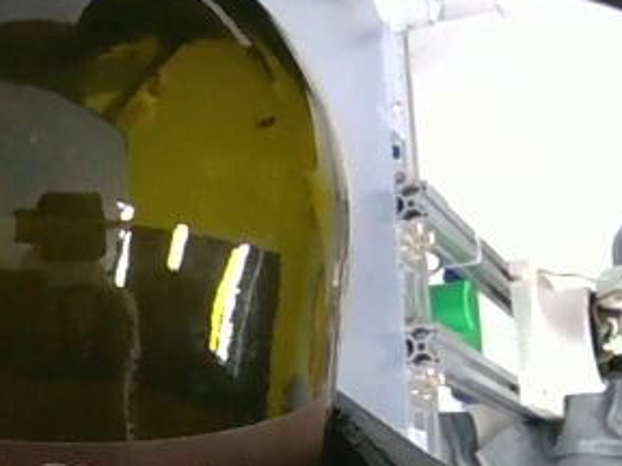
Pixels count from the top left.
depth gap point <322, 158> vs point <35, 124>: 2.5 centimetres
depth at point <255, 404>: 9.8 centimetres
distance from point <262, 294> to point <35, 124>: 2.9 centimetres
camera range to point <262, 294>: 9.8 centimetres
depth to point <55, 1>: 9.2 centimetres
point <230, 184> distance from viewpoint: 9.5 centimetres
